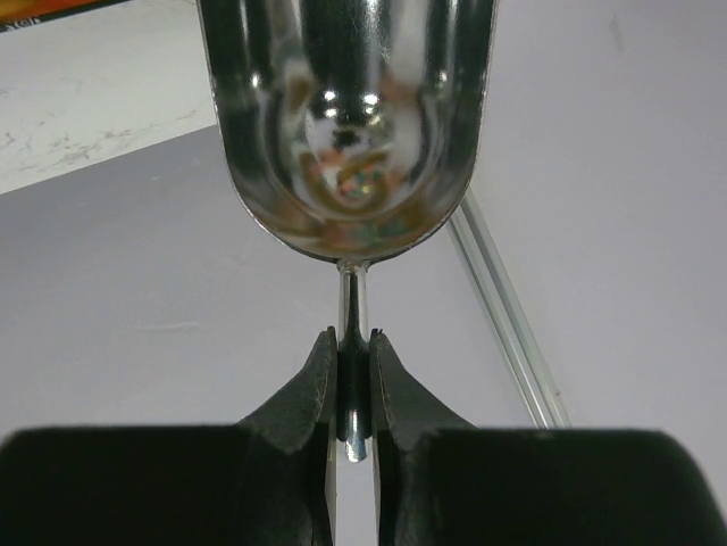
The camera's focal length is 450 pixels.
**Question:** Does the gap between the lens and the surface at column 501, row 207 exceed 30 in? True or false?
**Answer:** False.

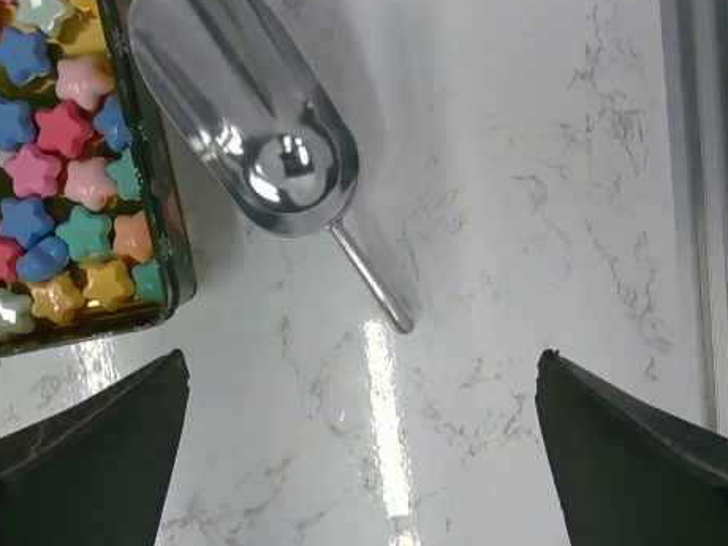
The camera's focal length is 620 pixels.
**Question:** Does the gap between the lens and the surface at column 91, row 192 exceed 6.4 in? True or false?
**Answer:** True.

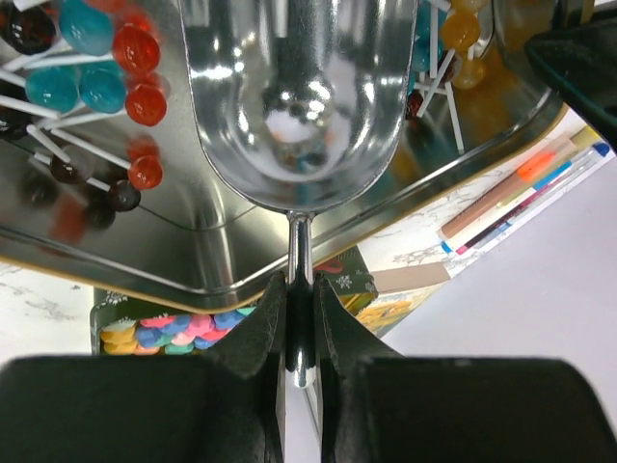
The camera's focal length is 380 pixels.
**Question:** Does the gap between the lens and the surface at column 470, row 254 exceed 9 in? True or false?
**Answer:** True.

